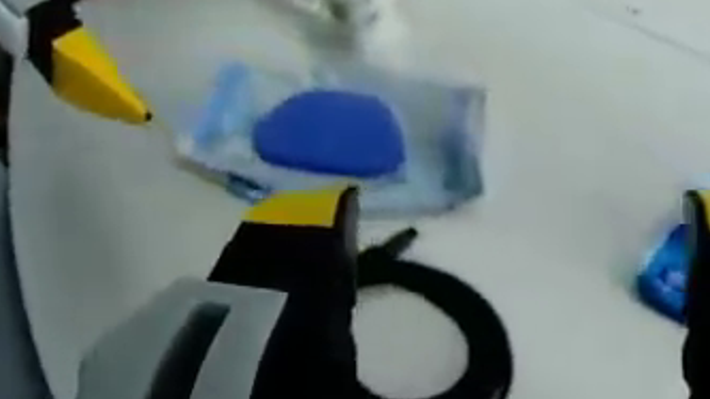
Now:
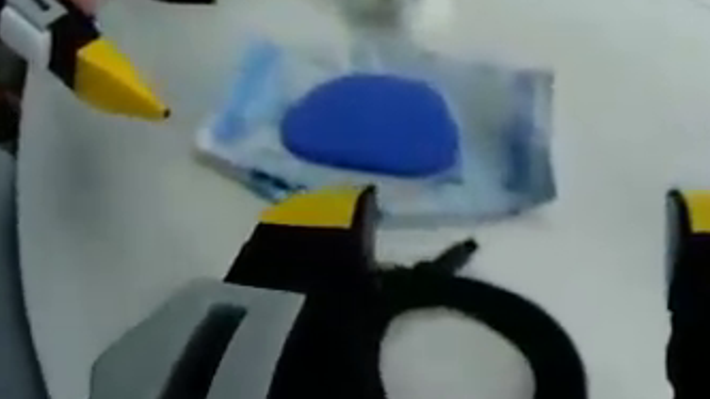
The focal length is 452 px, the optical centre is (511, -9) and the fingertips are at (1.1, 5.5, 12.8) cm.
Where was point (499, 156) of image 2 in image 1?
[439, 160]
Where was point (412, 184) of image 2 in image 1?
[365, 184]
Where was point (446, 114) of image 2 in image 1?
[394, 124]
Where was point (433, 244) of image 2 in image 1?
[381, 232]
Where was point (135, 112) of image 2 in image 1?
[117, 113]
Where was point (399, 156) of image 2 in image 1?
[353, 160]
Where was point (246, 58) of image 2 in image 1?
[219, 74]
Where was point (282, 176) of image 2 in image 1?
[254, 178]
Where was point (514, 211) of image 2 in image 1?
[450, 206]
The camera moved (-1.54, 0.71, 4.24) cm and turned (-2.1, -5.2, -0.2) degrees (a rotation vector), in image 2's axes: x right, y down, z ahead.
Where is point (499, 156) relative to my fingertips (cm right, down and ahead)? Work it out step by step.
Match in image 1: (439, 160)
Lens distortion: too large to triangulate
Depth: about 22.9 cm
Right of the camera: about -0.6 cm
Down from the camera: about 8.8 cm
Offset = (right, down, depth) - fingertips = (-0.6, 8.8, 22.9) - (1.1, 5.5, 12.8) = (-1.7, 3.3, 10.1) cm
Would the fingertips close on that exact spot? no
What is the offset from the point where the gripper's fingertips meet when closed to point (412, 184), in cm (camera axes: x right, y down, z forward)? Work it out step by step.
Match in image 1: (365, 184)
Lens distortion: too large to triangulate
Depth: about 21.8 cm
Right of the camera: about -5.2 cm
Down from the camera: about 10.1 cm
Offset = (right, down, depth) - fingertips = (-5.2, 10.1, 21.8) - (1.1, 5.5, 12.8) = (-6.3, 4.6, 9.0) cm
Would the fingertips close on that exact spot? no
